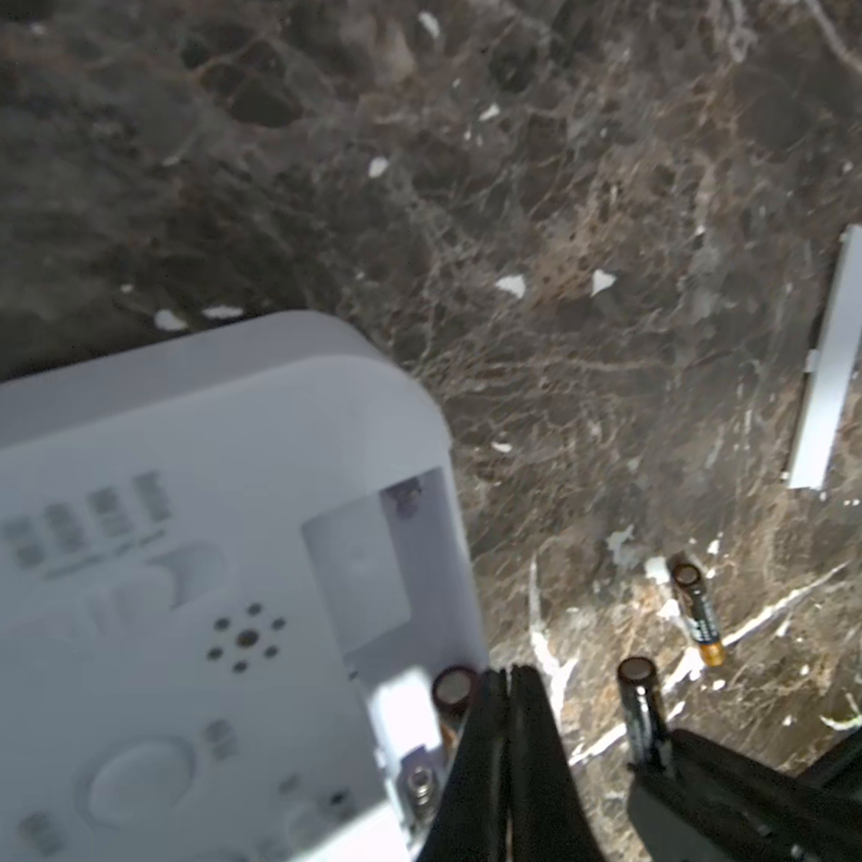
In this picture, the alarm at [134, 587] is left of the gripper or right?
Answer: Left
